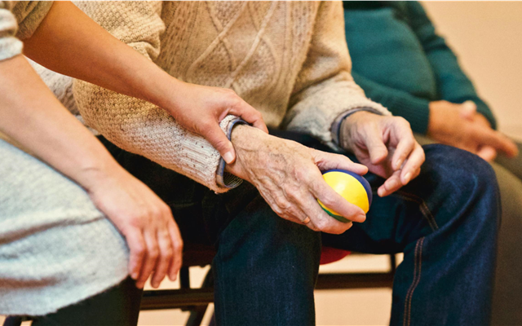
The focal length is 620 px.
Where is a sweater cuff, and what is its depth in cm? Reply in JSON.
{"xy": [220, 171], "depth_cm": 77.3}
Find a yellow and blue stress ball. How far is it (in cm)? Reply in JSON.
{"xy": [348, 190], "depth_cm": 72.5}
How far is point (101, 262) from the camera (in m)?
0.613
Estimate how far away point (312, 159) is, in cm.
74.2
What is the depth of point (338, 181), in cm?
72.9
